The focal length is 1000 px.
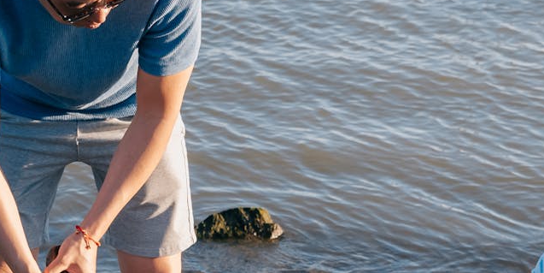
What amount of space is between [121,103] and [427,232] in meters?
2.77

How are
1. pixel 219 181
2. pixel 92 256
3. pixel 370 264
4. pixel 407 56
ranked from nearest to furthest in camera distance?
pixel 92 256, pixel 370 264, pixel 219 181, pixel 407 56

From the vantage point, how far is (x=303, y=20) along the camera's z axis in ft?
28.0

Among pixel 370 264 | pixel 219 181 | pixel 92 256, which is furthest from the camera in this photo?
pixel 219 181

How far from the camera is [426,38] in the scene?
8.02 metres

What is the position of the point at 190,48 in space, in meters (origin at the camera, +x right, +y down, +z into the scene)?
(-0.22, -0.24, 2.78)

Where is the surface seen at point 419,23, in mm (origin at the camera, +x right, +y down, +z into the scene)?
(1233, -942, 8312)

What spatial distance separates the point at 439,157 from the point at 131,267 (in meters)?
3.46

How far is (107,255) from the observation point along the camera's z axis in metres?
5.12

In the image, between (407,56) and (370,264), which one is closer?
(370,264)

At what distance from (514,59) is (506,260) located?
9.51 ft

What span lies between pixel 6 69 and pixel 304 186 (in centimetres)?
334

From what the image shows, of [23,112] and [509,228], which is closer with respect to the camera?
[23,112]

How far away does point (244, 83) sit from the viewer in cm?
735

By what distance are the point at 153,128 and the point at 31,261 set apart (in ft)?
1.60

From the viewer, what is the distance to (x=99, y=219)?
2.74 metres

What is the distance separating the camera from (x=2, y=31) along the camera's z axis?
2.59m

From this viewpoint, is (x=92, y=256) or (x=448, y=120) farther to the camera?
(x=448, y=120)

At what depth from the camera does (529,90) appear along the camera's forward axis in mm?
7153

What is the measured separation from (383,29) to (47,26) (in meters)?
5.84

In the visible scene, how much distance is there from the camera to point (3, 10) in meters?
2.56

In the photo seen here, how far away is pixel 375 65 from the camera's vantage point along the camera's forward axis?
7574 mm

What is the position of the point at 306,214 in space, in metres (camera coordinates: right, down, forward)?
(0.19, 0.44, 5.59)
